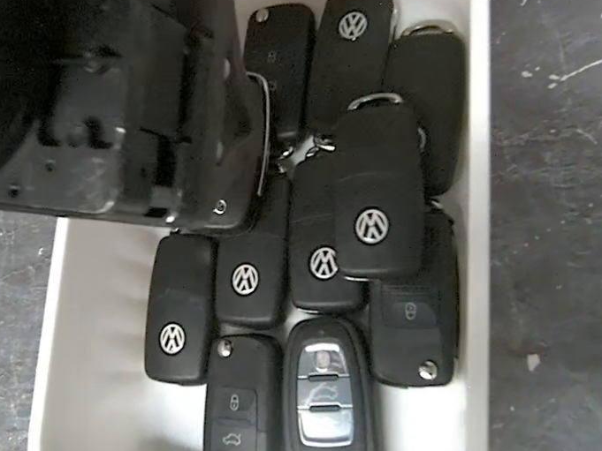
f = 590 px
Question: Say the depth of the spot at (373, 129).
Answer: 232 millimetres

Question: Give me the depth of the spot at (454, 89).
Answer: 242 millimetres

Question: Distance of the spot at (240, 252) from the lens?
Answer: 260 millimetres

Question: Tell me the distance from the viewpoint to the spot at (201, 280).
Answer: 265 millimetres

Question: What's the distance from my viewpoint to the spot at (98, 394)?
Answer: 250 millimetres

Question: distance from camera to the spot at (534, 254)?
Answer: 237 millimetres

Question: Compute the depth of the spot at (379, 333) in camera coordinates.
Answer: 233 millimetres

